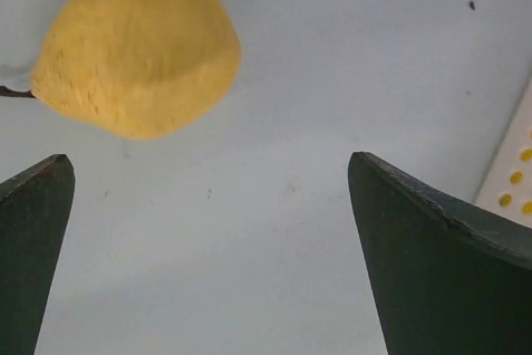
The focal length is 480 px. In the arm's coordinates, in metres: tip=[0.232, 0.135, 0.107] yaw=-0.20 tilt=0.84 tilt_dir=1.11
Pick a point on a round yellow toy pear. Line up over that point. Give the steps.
Round yellow toy pear: at (136, 67)
Going straight down, the gripper lands at: (157, 133)
Gap right in the picture: about -0.018 m
Gap up in the picture: about 0.032 m
Picture right, in the arm's axes = (cos(yaw), sin(yaw)) = (cos(-0.20), sin(-0.20)) = (0.980, -0.199)
Picture up, in the arm's axes = (-sin(yaw), cos(yaw)) = (0.199, 0.980)
Move = gap right * picture right + gap up * picture up = -0.018 * (0.980, -0.199) + 0.032 * (0.199, 0.980) = (-0.011, 0.035) m
Target = tip + move = (0.232, 0.135) + (-0.011, 0.035) = (0.221, 0.170) m
Distance to move = sqrt((-0.011)^2 + 0.035^2) = 0.037 m
Already lined up (within 0.02 m)? 0.037 >= 0.02, so no
